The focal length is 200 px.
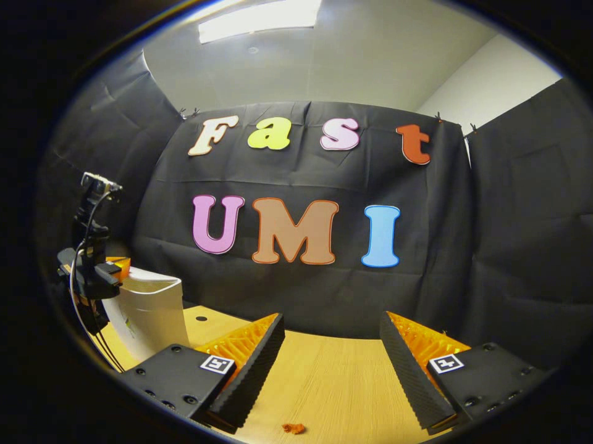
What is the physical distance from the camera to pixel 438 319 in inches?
24.27

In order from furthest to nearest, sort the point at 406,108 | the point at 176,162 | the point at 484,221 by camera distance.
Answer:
the point at 406,108 → the point at 176,162 → the point at 484,221

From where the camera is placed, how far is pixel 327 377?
399mm

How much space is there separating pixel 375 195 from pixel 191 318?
1.045 m

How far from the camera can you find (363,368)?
1.451ft

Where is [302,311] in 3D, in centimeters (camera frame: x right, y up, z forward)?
(1.8, -42.6, 78.3)

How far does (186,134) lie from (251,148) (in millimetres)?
685

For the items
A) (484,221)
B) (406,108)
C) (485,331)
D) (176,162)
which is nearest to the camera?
(485,331)

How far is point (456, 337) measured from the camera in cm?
56.5

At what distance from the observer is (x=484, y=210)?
64.3 centimetres

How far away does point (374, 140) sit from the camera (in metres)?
0.925

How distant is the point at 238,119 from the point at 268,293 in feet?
3.965

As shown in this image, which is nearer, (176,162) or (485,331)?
(485,331)

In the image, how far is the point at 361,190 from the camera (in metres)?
0.860

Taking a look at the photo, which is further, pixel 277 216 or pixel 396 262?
pixel 277 216

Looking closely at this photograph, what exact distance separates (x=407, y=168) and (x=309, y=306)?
0.863 metres

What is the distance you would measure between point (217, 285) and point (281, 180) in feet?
2.132

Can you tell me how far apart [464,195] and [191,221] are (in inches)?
54.94

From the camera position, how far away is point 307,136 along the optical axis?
1.015 meters

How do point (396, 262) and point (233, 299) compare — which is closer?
point (396, 262)

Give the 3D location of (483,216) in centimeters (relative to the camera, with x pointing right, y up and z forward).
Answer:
(85.1, 6.2, 64.3)

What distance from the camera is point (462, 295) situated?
61.6 centimetres

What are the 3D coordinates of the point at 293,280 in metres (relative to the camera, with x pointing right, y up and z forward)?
(-0.016, -0.278, 0.823)
